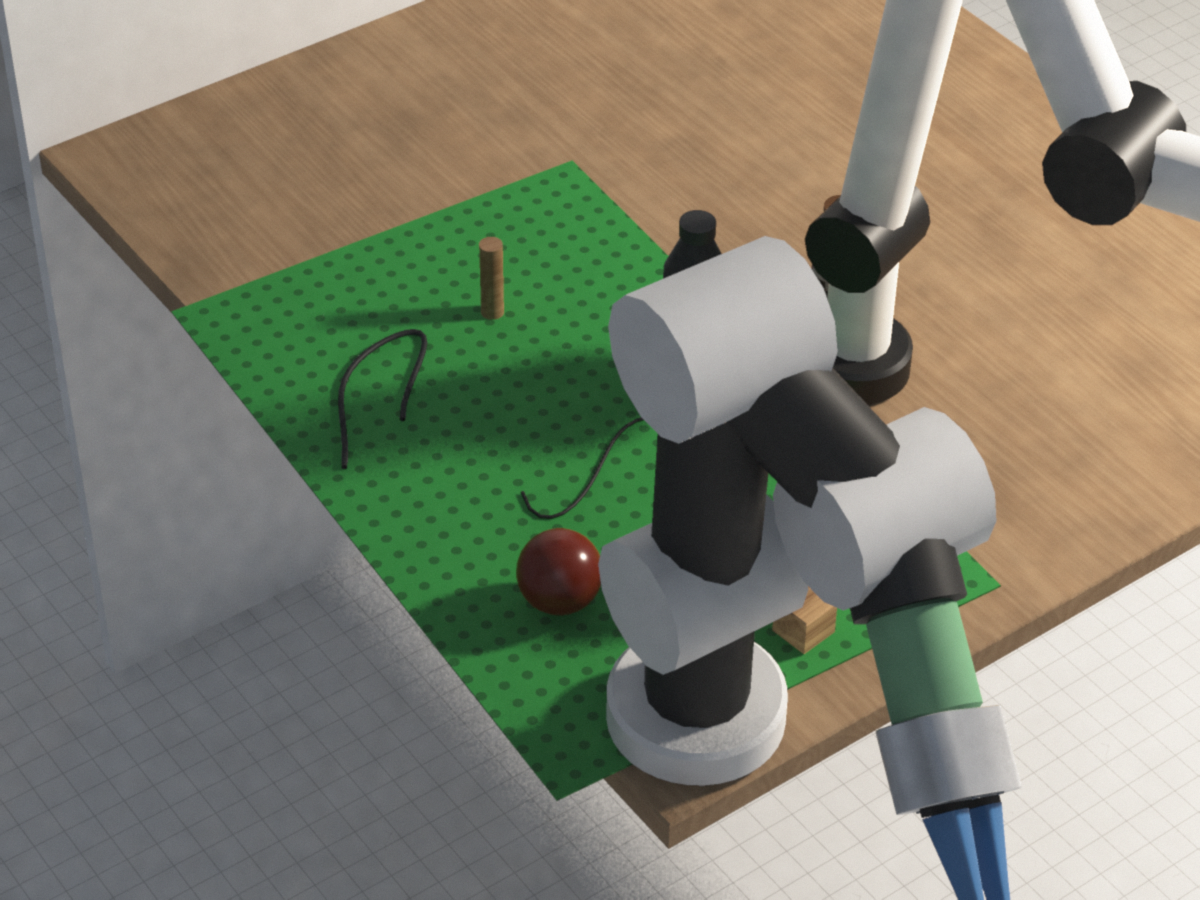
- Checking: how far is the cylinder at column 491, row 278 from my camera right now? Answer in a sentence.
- It's about 2.35m away.
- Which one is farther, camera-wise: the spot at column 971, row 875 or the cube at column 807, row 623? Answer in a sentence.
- It would be the cube at column 807, row 623.
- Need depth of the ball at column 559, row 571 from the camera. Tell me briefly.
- Close to 2.09m.
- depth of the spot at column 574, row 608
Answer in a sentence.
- That's 2.10m.
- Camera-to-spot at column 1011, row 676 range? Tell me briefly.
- Depth: 3.05m.
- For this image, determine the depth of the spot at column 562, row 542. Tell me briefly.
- Roughly 2.09m from the viewpoint.
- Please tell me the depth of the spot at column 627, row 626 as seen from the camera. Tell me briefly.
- Maybe 1.96m.
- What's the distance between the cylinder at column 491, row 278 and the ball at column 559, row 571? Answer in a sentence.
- They're about 0.36m apart.
